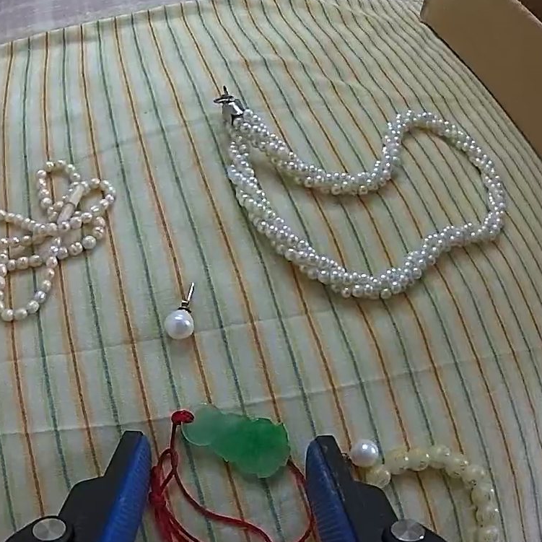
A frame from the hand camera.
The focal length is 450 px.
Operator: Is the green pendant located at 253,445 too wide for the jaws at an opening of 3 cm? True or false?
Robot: False
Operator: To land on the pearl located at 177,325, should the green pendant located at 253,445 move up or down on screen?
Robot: Up
